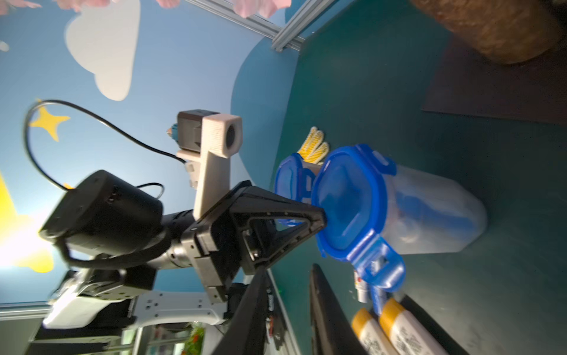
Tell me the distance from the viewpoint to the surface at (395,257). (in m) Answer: Depth: 0.132 m.
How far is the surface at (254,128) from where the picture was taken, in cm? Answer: Roughly 75.7 cm from the viewpoint.
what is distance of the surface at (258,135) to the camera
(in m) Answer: 0.767 m.
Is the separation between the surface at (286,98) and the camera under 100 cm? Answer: yes
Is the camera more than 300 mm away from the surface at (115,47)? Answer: yes
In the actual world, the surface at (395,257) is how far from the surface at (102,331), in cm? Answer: Roughly 50.3 cm.
